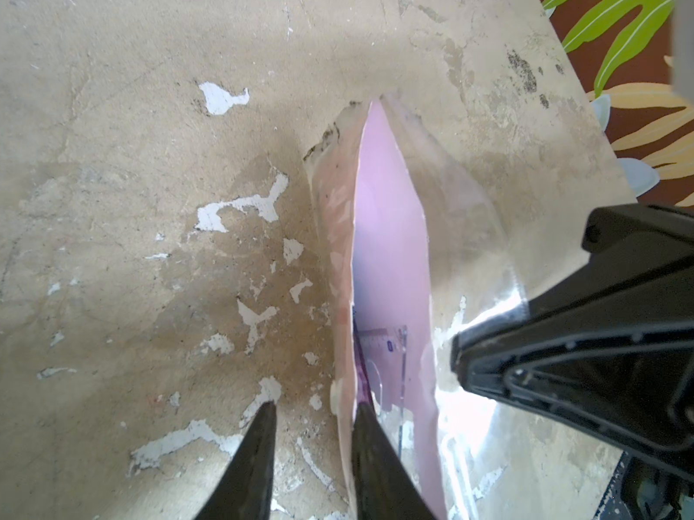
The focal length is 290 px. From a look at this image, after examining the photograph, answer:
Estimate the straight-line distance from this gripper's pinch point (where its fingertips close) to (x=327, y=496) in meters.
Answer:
0.090

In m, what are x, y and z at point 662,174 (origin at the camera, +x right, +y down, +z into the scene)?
(0.486, -0.125, 0.506)

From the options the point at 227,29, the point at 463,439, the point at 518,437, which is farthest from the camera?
the point at 518,437

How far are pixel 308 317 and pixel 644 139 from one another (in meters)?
0.624

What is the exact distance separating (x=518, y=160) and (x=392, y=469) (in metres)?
0.345

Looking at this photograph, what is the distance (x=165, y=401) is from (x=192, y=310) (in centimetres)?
3.9

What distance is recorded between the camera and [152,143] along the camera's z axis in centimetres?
14.5

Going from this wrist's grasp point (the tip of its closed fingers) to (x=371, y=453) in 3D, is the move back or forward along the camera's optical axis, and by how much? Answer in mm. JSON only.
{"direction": "back", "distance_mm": 22}

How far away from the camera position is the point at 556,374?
117 mm

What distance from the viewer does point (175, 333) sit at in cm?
13.3

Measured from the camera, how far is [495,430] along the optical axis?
0.744ft

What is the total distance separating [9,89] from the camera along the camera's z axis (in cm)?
11.8

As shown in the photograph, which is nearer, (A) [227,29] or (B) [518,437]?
(A) [227,29]

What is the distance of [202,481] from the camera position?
0.128m

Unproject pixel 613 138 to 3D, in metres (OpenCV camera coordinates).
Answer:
(0.436, -0.190, 0.527)

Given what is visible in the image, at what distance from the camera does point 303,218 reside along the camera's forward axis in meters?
0.183

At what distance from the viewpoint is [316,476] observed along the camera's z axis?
154 millimetres

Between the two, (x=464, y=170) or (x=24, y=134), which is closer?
(x=24, y=134)

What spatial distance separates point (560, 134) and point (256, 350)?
444 mm

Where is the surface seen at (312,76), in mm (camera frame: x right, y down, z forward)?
(-26, -126, 211)

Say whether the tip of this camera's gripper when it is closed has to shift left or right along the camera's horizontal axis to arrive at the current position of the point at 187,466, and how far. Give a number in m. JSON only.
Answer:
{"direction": "left", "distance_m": 0.062}

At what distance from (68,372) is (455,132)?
319mm

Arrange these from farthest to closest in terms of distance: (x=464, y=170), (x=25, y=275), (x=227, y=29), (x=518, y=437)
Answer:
(x=464, y=170) → (x=518, y=437) → (x=227, y=29) → (x=25, y=275)

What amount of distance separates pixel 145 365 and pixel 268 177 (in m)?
0.115

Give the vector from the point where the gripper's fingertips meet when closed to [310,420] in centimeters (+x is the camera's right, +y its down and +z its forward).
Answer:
(-1.0, 3.3, 6.3)

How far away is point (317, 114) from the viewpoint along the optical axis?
0.675 feet

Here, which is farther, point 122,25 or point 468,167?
point 468,167
